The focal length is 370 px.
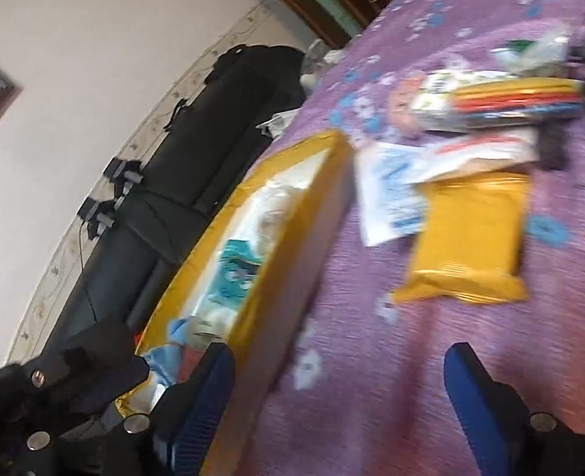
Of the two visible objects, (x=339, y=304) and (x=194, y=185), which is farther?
(x=194, y=185)

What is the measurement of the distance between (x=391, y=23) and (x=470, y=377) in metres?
0.62

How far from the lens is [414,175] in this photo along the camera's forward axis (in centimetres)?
20.5

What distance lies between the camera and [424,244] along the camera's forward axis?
6.66 inches

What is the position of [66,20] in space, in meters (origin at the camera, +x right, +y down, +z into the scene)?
(-1.022, -0.939, 1.179)

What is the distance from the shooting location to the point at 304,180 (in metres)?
0.39

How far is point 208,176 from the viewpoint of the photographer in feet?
4.30

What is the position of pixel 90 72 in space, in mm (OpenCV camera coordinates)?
(-875, -695, 1278)

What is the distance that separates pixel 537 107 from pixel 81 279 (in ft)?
4.54

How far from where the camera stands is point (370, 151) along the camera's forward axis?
253mm

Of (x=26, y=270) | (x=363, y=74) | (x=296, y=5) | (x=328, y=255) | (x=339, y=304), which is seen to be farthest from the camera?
(x=296, y=5)

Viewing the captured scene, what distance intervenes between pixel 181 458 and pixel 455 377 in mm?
77

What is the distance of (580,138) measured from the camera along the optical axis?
158mm

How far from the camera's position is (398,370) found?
0.568 ft

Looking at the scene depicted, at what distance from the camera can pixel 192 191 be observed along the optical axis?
1.29m

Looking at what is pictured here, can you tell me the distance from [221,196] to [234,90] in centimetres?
46.2

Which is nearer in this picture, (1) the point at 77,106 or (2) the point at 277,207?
(2) the point at 277,207

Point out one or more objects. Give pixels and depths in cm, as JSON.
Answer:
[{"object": "yellow pack", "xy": [468, 237], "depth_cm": 15.8}, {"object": "coloured packet", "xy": [510, 99], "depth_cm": 16.7}]
